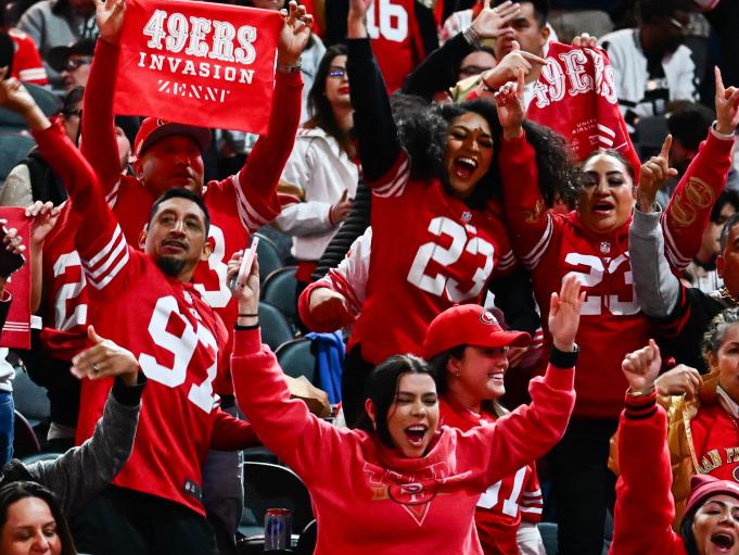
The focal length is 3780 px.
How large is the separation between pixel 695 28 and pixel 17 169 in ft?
27.1

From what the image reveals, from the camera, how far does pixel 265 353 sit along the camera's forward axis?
1018 centimetres

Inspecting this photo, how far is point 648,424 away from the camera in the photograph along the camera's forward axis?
10166 mm

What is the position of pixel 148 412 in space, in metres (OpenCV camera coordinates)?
(-0.68, 0.41, 11.55)

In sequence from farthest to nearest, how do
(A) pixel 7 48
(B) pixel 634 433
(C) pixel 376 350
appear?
1. (A) pixel 7 48
2. (C) pixel 376 350
3. (B) pixel 634 433

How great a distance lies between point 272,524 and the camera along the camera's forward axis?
11807mm

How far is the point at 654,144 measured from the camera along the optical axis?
19.1m

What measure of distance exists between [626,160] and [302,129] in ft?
12.4

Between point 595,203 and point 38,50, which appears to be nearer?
point 595,203

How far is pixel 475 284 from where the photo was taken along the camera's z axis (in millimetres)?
12521

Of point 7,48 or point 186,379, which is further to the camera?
point 7,48

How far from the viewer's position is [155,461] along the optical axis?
11421 millimetres

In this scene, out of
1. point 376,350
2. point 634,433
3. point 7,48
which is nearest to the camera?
point 634,433

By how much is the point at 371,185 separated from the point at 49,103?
632 cm

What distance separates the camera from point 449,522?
9.99 m

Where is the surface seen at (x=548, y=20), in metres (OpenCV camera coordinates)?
(1.03, -1.48, 21.79)

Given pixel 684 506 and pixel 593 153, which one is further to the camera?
pixel 593 153

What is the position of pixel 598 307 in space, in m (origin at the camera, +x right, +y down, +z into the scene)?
(0.79, 0.10, 13.05)

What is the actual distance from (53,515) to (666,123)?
9.38 metres

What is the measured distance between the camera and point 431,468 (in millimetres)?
10095

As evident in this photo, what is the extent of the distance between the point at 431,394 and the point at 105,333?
184 centimetres

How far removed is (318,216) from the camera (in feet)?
53.1

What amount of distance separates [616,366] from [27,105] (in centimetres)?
242
